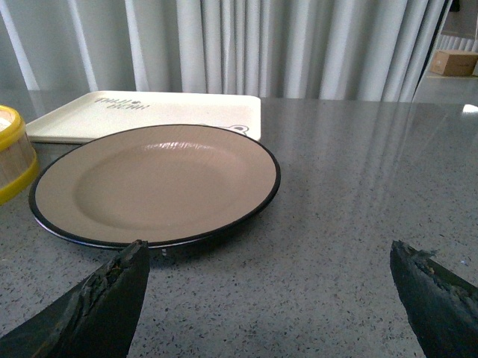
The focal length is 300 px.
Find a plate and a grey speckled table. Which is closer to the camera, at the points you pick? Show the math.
Plate: at (150, 183), depth ≈ 32.0 cm
Grey speckled table: at (359, 186), depth ≈ 36.1 cm
Depths: 32.0 < 36.1
Closer: plate
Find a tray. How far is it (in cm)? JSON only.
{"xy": [142, 115], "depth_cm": 57.9}
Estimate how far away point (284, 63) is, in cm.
69.4
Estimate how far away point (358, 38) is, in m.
0.654
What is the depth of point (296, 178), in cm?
37.3
